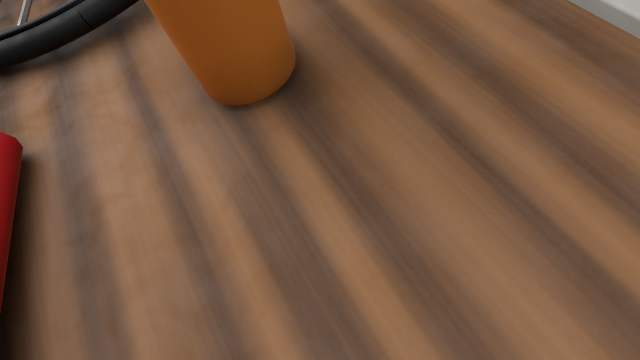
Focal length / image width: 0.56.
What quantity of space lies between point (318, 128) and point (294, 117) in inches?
0.73

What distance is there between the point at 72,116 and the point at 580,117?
1.067 ft

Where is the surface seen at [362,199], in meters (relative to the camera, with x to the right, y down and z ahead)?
(0.022, 0.010, 0.192)

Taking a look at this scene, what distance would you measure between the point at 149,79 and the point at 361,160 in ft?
0.58

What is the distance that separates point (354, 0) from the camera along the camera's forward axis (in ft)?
0.89

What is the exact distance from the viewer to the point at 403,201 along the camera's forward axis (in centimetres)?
18.7

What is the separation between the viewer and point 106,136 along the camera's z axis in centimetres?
25.1

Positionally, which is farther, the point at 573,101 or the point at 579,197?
the point at 573,101

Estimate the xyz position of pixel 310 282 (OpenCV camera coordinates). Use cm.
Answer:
(-0.5, 4.9, 17.6)

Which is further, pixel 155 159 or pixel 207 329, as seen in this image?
pixel 155 159

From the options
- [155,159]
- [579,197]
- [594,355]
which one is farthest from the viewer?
[155,159]

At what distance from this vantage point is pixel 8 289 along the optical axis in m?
0.21

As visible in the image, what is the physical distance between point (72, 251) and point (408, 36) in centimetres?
24.4

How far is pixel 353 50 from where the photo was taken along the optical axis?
246 mm

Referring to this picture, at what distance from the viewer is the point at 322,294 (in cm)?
17.2

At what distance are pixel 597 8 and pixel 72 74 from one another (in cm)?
142.0

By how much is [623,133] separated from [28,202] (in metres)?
0.34

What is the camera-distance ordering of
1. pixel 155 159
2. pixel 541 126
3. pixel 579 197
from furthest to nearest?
pixel 155 159
pixel 541 126
pixel 579 197

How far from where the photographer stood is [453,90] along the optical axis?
0.705ft

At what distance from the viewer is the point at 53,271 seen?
20.6 centimetres

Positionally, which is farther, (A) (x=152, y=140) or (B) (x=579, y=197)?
(A) (x=152, y=140)

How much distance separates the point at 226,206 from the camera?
206mm

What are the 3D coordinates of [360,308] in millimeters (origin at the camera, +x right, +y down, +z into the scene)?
(18, 58, 166)
